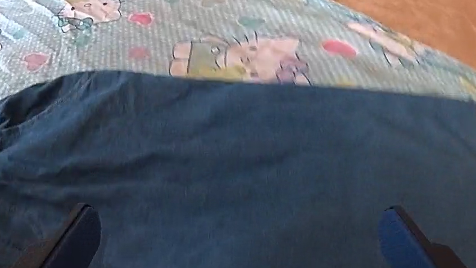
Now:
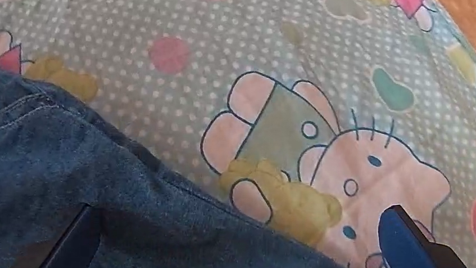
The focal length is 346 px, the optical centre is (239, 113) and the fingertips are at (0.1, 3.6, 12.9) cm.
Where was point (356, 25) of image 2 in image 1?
[220, 6]
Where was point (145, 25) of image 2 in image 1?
[121, 47]
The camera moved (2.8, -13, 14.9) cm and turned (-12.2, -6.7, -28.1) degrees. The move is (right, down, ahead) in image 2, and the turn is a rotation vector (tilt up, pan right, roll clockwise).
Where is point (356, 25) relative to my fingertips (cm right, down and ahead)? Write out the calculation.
Match in image 1: (220, 6)
Lens distortion: small
With the camera's turn undone = (220, 6) rotated by (12.2, 6.7, 28.1) degrees = (336, -66)
Shift in y = -66 - 25 = -91 px
Pixels from centre = -66 - 113 = -179 px
Depth = (focal length × move down - pixels from centre × move ahead) / shift = (346 × (-13) - (-179) × 14.9) / (-91) = (-4498 - (-2667.1)) / (-91) = -1830.9 / (-91) = 20.1 cm
Right of the camera ≈ 7.2 cm
Down from the camera ≈ -5.4 cm
Offset = (right, down, depth) - fingertips = (7.2, -5.4, 20.1) - (0.1, 3.6, 12.9) = (7.1, -9.0, 7.2) cm
Between the fingers? no
